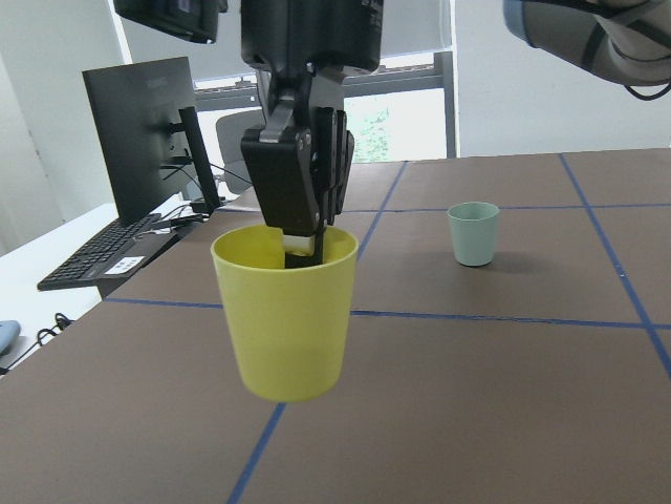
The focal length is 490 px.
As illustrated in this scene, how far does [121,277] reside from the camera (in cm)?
96.3

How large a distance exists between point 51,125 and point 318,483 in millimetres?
2264

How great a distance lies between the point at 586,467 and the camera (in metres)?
0.417

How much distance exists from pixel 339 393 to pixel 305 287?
0.325 m

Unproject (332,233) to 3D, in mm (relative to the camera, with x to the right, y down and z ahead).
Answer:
(-2, -12, 280)

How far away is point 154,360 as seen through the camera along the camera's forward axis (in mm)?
637

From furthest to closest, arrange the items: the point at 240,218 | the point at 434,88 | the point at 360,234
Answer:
1. the point at 434,88
2. the point at 240,218
3. the point at 360,234

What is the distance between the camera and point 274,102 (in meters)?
0.233

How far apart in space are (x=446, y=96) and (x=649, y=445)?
2304 millimetres

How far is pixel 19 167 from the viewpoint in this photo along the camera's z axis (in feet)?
6.960

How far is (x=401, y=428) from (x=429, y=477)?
0.061 metres

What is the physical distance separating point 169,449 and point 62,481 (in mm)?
102

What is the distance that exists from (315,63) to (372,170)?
3.574ft

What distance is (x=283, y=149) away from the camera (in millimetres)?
213

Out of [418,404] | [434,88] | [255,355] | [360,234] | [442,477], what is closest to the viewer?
[255,355]

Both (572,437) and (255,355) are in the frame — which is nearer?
(255,355)

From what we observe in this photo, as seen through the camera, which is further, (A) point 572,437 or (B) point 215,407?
(B) point 215,407

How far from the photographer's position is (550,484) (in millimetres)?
406

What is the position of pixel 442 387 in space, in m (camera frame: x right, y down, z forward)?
(0.116, 0.145, 0.527)

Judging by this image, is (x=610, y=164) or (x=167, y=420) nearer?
(x=167, y=420)

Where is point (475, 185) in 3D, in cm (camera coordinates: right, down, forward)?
(31.9, -15.7, 111.1)

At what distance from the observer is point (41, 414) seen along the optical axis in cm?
56.5

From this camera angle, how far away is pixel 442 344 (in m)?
0.596
